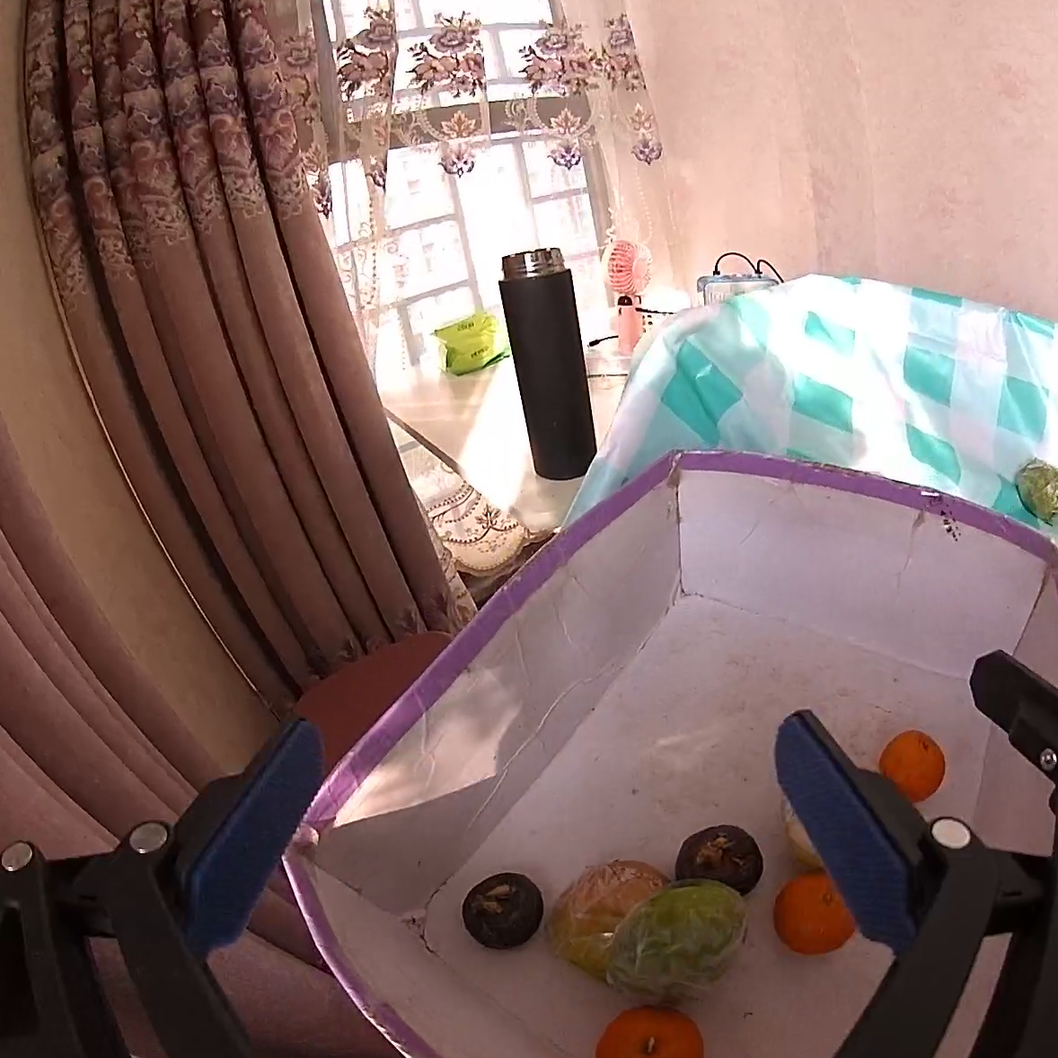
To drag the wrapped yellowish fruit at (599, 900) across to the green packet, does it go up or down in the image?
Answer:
Up.
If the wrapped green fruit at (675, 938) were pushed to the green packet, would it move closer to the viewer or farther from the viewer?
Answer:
Farther.
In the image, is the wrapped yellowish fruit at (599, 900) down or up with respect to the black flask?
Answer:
Down.
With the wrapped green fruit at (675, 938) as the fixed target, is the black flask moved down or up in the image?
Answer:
Down.
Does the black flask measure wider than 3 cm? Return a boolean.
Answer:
True
